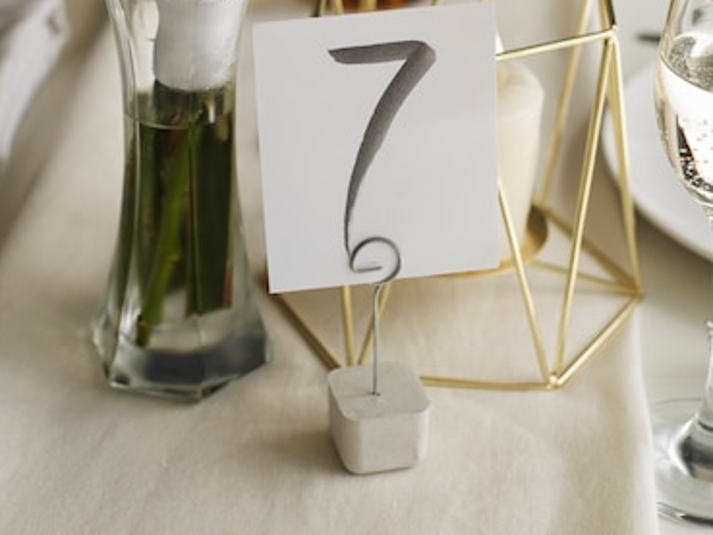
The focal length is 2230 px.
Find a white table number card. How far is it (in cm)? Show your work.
Location: (377, 145)
Edges: (354, 284), (400, 10)
Size in pixels = sqrt((400 - 354)^2 + (284 - 10)^2) = 278 px
Actual size ≈ 9.1 cm
Distance from the camera = focal length * actual size / size in pixels = 2230 * 9.1 / 278 = 73.0 cm
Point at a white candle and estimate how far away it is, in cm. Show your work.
Location: (518, 143)
Edges: (509, 257), (518, 62)
Size in pixels = sqrt((518 - 509)^2 + (257 - 62)^2) = 195 px
Actual size ≈ 7.1 cm
Distance from the camera = focal length * actual size / size in pixels = 2230 * 7.1 / 195 = 81.2 cm
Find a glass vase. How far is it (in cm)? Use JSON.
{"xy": [176, 199], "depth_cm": 73.7}
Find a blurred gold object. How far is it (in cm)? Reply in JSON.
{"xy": [569, 194], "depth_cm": 88.7}
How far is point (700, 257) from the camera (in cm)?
84.5
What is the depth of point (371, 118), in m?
0.724
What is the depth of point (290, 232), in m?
0.728
